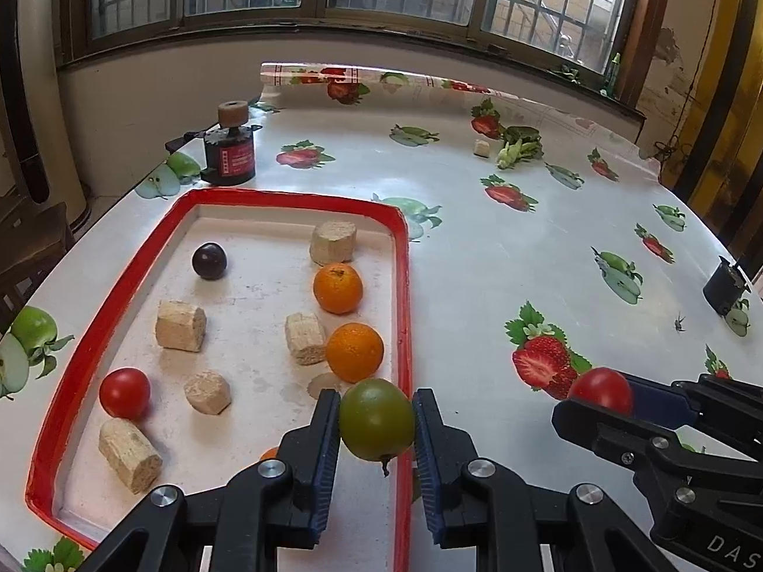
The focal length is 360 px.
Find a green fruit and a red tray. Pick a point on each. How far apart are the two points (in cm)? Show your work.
Green fruit: at (375, 415), depth ≈ 10.8 cm
Red tray: at (82, 367), depth ≈ 17.2 cm
Offset across the image ≈ 18.6 cm
Depth offset = 17.2 - 10.8 = 6.4 cm
Distance = √(offset across the image² + depth offset²) = √(18.6² + 6.4²) = 19.7 cm
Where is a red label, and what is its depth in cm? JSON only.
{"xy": [238, 158], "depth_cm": 35.2}
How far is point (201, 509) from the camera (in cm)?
6.9
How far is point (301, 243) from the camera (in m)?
0.305
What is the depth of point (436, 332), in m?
0.261
